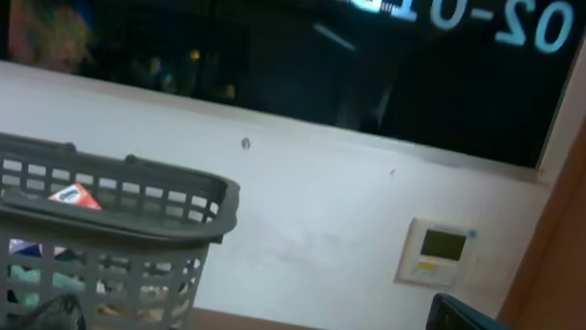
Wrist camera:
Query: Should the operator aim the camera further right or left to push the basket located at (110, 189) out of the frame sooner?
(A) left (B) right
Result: B
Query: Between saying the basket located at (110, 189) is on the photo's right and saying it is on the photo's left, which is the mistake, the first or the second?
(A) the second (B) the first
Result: B
